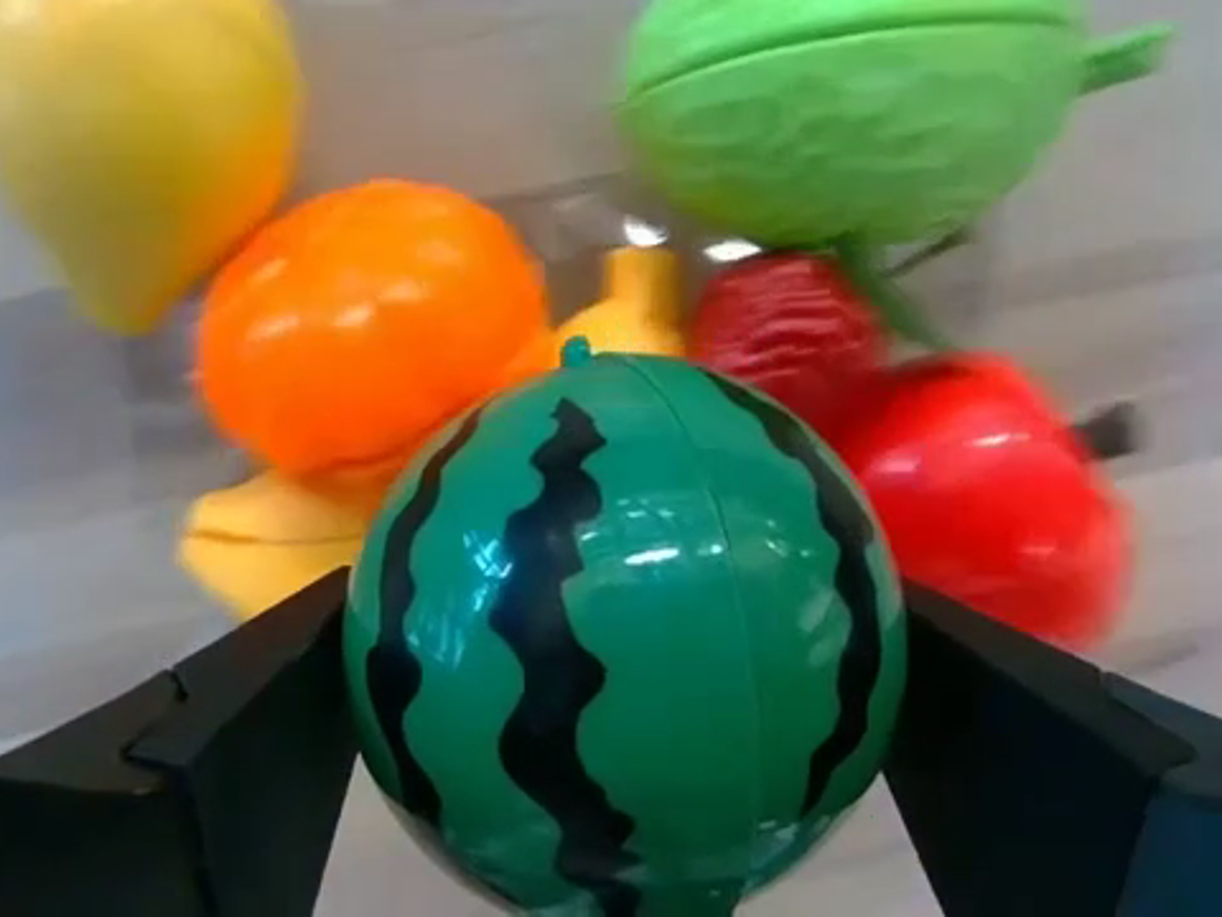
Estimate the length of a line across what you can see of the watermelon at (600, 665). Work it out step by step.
Actual size: about 5.5 cm
Edges: (425, 841), (824, 442)
Apparent size = sqrt((824 - 425)^2 + (841 - 442)^2) = 564 px
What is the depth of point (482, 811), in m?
0.073
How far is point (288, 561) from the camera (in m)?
0.139
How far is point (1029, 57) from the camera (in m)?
0.108
